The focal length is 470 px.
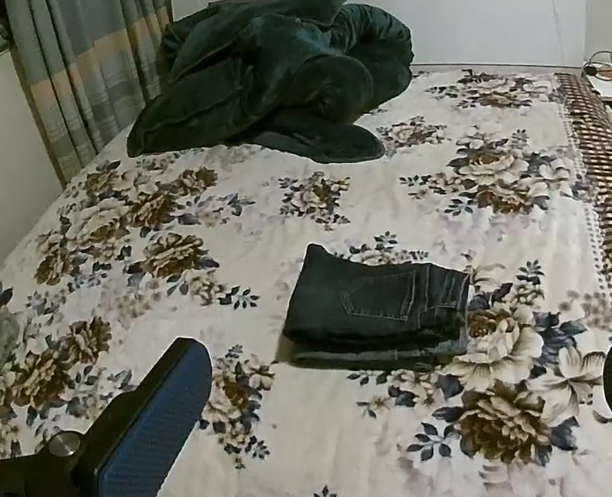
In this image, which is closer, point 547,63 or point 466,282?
point 466,282

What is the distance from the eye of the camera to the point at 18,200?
5.250 ft

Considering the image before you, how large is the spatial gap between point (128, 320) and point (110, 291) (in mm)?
119

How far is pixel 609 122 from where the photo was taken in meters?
1.25

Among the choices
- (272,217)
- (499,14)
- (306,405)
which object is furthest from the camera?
(499,14)

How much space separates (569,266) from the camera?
85.8cm

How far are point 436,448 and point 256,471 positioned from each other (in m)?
0.29

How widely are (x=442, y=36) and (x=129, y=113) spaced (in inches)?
59.28

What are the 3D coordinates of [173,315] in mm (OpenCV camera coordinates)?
(-285, 143, 979)

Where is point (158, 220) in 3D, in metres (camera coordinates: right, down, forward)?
(-0.400, -0.067, 1.239)

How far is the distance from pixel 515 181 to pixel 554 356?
545 millimetres

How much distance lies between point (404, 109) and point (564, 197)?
660 mm

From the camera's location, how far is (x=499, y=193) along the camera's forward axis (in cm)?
108.9

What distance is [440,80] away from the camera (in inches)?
64.12

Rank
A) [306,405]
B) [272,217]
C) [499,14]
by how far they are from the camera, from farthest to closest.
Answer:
[499,14] → [272,217] → [306,405]

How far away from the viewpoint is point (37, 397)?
86.6cm

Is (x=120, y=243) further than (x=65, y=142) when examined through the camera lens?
No

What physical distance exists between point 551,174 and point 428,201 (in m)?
0.35

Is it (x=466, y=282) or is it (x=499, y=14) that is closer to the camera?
(x=466, y=282)

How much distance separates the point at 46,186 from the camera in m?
1.74

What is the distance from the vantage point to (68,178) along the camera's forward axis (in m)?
1.81

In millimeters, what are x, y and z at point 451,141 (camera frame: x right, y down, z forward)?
(419, -312, 1307)

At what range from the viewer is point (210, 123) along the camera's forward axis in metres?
1.46
